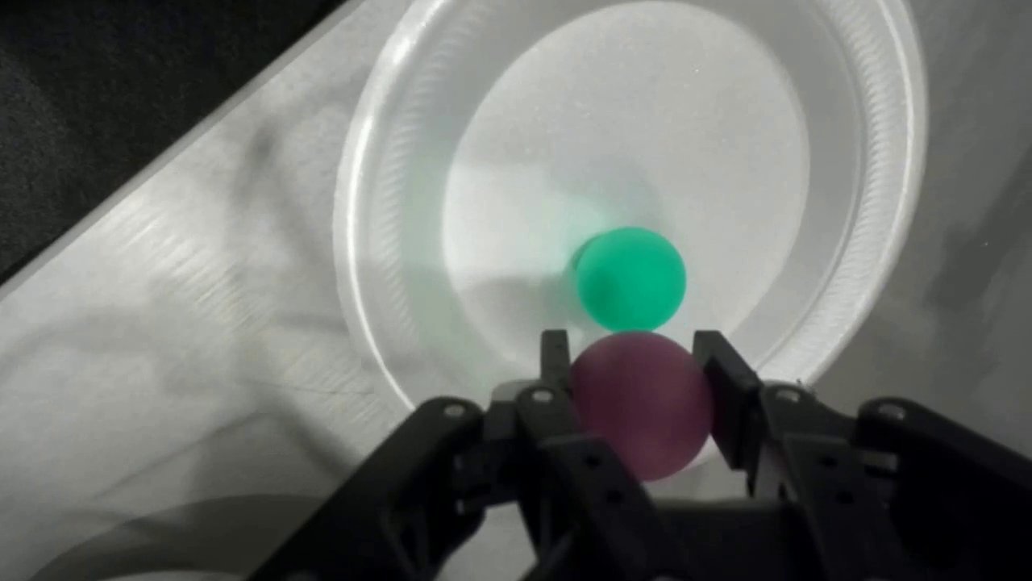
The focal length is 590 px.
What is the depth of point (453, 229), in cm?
21.4
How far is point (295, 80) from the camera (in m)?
0.185
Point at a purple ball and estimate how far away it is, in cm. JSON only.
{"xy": [643, 407], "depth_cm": 14.5}
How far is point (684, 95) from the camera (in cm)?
21.9
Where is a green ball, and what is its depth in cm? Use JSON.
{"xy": [631, 278], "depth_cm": 21.7}
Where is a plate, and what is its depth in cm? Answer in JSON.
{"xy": [645, 121], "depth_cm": 21.9}
